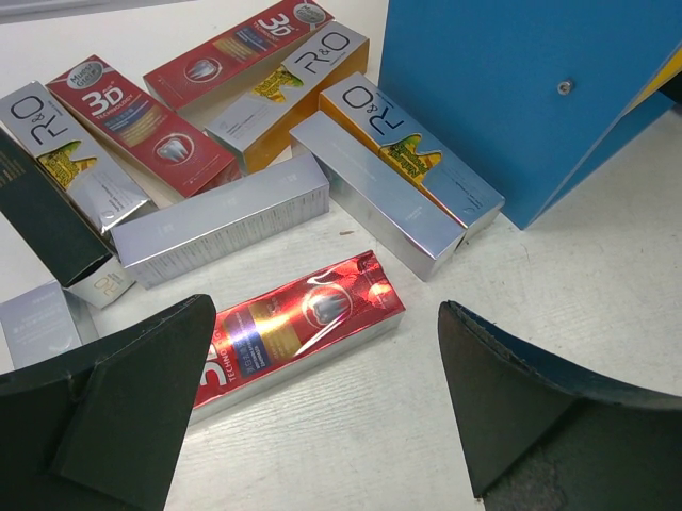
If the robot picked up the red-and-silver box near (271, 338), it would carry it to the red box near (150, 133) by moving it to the left in the frame.
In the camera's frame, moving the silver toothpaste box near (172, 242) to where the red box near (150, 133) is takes 0.039 meters left, 0.096 meters up and 0.050 meters forward.
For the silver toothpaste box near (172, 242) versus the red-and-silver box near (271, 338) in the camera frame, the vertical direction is up.
